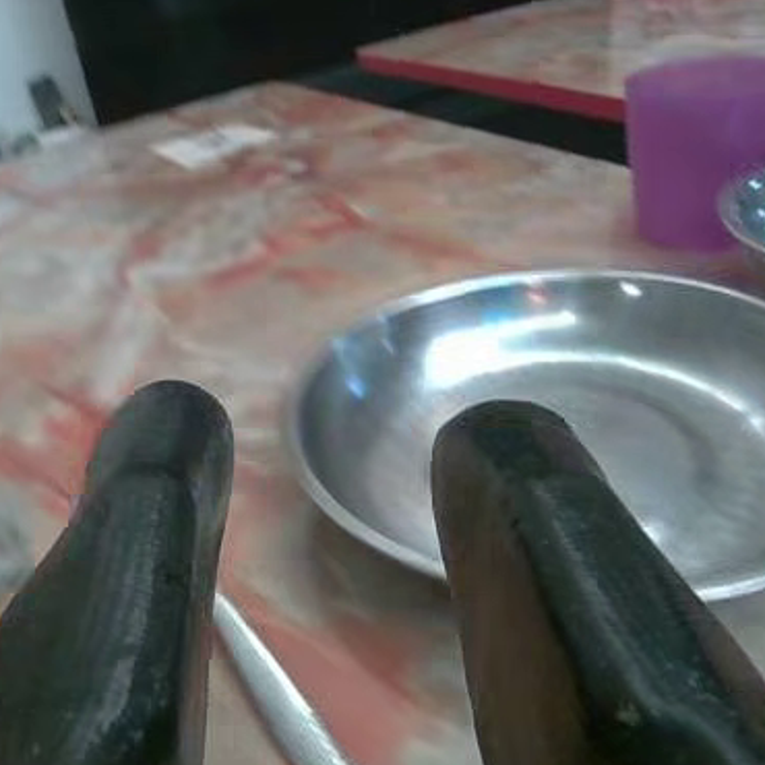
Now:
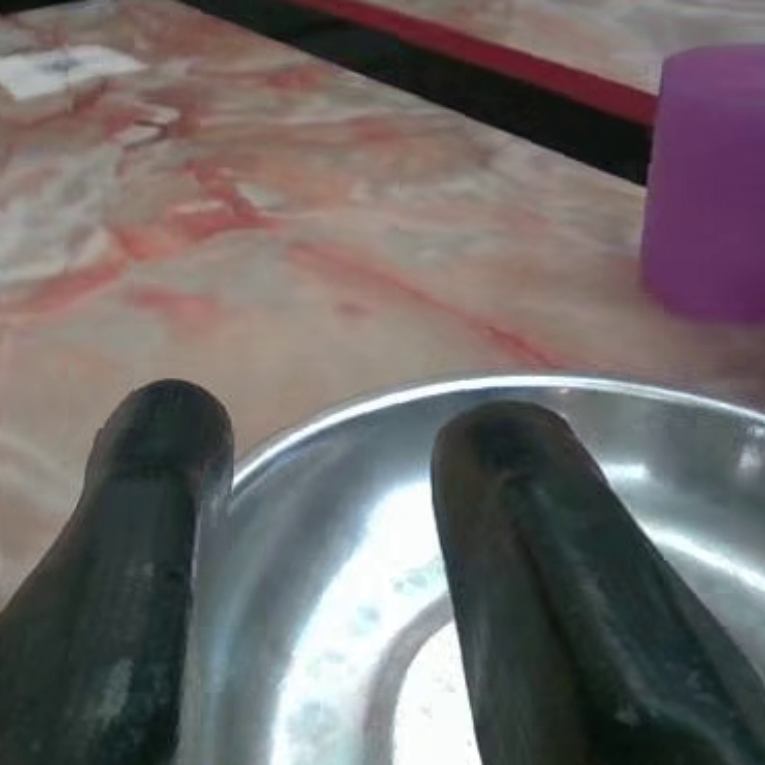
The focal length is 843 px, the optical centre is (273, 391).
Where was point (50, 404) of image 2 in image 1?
[232, 332]
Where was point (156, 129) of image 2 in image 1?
[288, 175]
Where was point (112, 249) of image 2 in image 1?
[263, 250]
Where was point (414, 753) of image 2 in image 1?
hidden
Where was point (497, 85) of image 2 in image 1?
[558, 119]
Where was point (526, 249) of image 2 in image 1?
[558, 221]
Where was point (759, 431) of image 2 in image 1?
[666, 283]
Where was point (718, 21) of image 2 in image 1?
[747, 47]
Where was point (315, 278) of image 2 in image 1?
[404, 252]
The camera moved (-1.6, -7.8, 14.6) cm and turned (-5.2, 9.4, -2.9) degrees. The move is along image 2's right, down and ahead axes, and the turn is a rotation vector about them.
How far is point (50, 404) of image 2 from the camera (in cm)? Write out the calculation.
In image 1: (232, 332)
Lens distortion: small
Without the rotation = (232, 332) rotated by (5.2, -9.4, 2.9) degrees = (95, 246)
Shift in y = 246 - 404 = -158 px
Pixels from centre = 246 - 391 = -145 px
Depth = (focal length * move down - pixels from centre * move ahead) / shift = (843 * (-7.8) - (-145) * 14.6) / (-158) = (-6575.4 - (-2117)) / (-158) = -4458.4 / (-158) = 28.2 cm
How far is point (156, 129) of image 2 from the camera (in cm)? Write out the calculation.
In image 1: (288, 175)
Lens distortion: small
Without the rotation = (288, 175) rotated by (5.2, -9.4, 2.9) degrees = (161, 86)
Shift in y = 86 - 129 = -43 px
Pixels from centre = 86 - 391 = -305 px
Depth = (focal length * move down - pixels from centre * move ahead) / shift = (843 * (-7.8) - (-305) * 14.6) / (-43) = (-6575.4 - (-4453)) / (-43) = -2122.4 / (-43) = 49.4 cm
